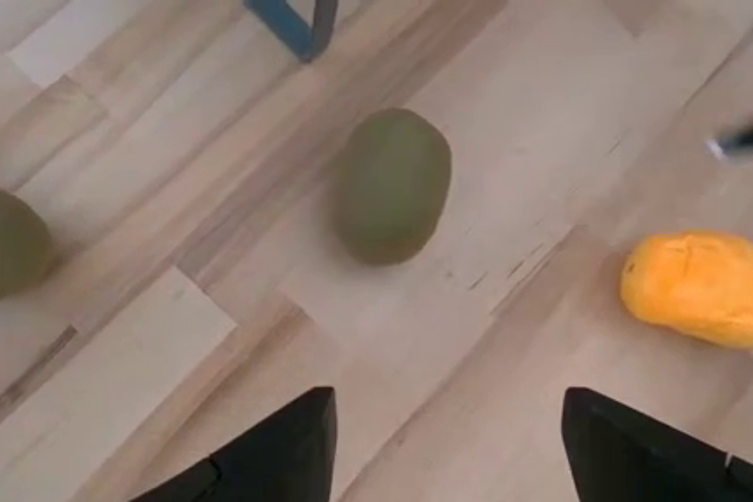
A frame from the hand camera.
> In the picture, is moving to the yellow oblong fruit at column 708, row 286 from the centre a move away from or towards the left edge?
Away from
> If the robot turned its wrist camera as little as possible so that the yellow oblong fruit at column 708, row 286 ended up dead centre, would it turn right or left?
Right
